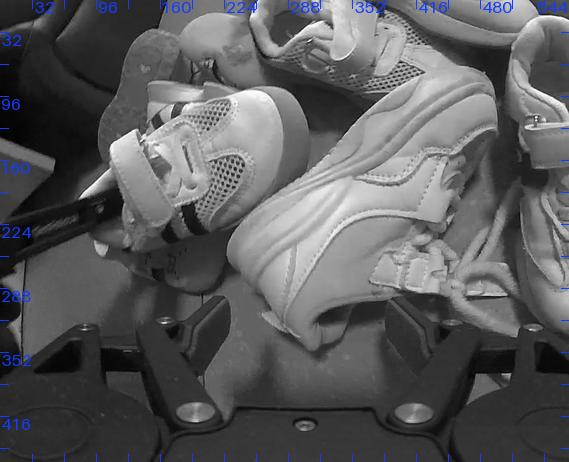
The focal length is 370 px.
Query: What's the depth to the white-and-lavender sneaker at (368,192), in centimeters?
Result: Approx. 16.2 cm
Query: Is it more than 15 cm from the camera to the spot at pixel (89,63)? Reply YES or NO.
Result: YES
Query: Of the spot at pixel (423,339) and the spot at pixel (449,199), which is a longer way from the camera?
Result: The spot at pixel (449,199)
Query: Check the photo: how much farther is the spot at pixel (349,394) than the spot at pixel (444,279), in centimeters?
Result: Approx. 4.7 cm
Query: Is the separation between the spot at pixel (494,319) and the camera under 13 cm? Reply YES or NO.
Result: NO
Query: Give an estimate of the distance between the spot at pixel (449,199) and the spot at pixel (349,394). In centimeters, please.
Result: Approx. 13.3 cm
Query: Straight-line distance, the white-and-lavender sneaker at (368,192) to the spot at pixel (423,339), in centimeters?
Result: Approx. 8.3 cm
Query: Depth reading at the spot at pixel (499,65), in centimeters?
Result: Approx. 18.5 cm
